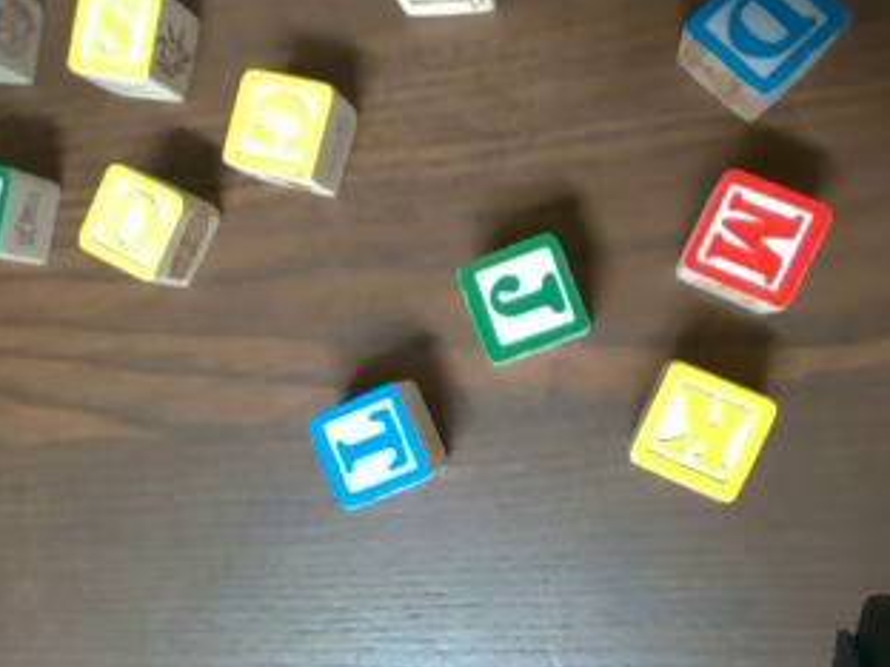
Prompt: Right or left: which way would the yellow block at (708, 417) need to move to be horizontally centred in the frame?
Response: left

Prompt: Quick check: is the yellow block at (708, 417) narrow enough for fingers that open to 16 mm? Return a boolean.
Response: false

